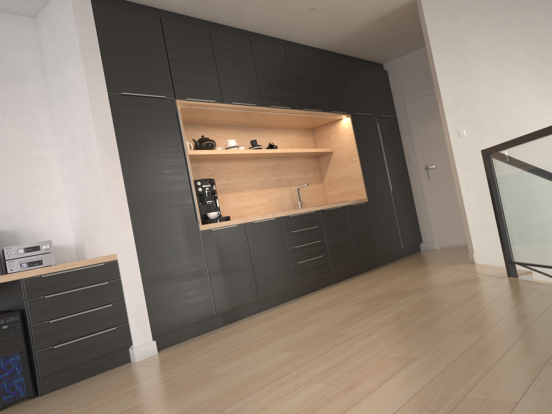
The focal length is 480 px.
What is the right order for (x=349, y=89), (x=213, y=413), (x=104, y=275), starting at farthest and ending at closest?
(x=349, y=89) > (x=104, y=275) > (x=213, y=413)

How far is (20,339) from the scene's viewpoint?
2.80 m

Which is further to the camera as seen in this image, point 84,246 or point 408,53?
point 408,53

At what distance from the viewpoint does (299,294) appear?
469 cm

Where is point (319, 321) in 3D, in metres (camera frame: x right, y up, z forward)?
(0.31, -0.82, 3.41)

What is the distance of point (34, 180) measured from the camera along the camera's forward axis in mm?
3563

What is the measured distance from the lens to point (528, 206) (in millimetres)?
3295

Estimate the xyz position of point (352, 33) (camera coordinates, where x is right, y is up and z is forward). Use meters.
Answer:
(0.86, 1.96, 5.41)

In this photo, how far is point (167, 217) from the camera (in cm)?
365

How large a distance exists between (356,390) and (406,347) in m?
0.54

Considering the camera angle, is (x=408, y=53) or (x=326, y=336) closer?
(x=326, y=336)

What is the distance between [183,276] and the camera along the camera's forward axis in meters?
3.66

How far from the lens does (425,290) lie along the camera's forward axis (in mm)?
3796

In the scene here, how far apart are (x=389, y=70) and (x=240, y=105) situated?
10.4 ft

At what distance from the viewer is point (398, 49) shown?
6.30m

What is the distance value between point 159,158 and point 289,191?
2.27 metres

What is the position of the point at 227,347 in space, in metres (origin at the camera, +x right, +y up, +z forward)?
(-0.32, -0.93, 3.16)

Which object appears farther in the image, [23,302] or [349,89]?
[349,89]

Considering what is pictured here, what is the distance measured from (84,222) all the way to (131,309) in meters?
0.77

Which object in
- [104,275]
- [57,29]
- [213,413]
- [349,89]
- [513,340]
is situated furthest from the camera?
[349,89]

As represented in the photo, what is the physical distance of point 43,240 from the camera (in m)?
3.54

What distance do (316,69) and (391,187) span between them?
186cm

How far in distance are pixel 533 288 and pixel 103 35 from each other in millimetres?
3483
